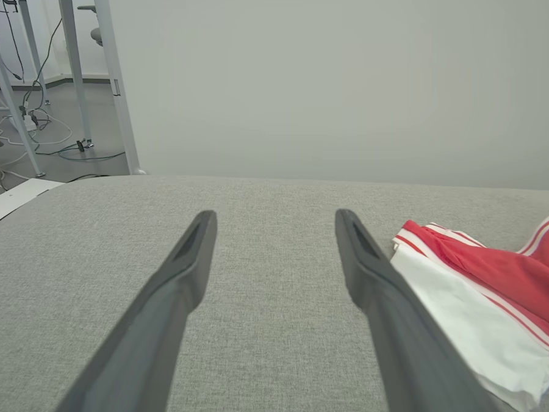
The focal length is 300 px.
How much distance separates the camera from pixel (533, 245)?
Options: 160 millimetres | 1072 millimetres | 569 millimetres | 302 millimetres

302 millimetres

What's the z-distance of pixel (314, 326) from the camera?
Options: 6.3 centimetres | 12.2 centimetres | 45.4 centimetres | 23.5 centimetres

23.5 centimetres

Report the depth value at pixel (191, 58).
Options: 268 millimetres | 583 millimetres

583 millimetres

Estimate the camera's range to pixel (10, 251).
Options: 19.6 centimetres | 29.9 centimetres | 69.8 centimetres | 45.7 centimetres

29.9 centimetres

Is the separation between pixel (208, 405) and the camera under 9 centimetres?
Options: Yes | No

No

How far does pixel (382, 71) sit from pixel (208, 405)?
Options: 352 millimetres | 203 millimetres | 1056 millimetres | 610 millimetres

610 millimetres

